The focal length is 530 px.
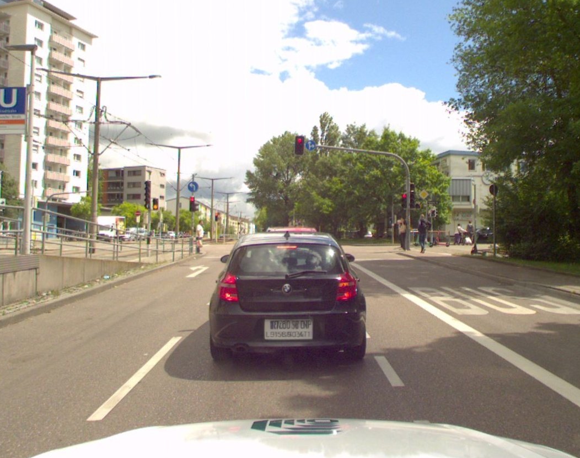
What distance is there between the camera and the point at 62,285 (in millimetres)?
11452

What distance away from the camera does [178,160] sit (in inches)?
2084

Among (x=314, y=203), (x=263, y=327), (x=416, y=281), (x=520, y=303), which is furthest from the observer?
(x=314, y=203)

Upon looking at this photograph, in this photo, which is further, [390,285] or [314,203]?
[314,203]

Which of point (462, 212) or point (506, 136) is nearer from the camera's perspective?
point (506, 136)

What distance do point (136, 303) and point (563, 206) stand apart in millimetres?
19502

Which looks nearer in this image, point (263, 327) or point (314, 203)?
point (263, 327)

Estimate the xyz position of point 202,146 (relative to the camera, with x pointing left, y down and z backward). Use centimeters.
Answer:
(880, -822, -5327)

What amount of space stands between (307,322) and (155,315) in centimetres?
432

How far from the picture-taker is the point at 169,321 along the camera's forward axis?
848cm

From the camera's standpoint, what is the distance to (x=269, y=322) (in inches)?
218

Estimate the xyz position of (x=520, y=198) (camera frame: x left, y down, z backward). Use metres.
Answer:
(-9.02, -1.20, -20.95)

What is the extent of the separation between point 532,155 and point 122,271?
42.7 ft

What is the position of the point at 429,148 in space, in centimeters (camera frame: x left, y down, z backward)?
(-1500, -861, -5751)

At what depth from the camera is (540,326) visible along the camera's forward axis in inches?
306

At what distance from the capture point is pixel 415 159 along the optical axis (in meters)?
58.4

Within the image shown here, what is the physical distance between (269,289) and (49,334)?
3.87 meters

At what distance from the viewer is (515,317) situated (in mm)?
8449

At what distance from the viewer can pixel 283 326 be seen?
5.26 meters

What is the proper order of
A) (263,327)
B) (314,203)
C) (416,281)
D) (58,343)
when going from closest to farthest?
(263,327), (58,343), (416,281), (314,203)

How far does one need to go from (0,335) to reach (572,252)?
19.2m

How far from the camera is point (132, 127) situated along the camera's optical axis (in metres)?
29.4

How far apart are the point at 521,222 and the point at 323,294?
1762cm
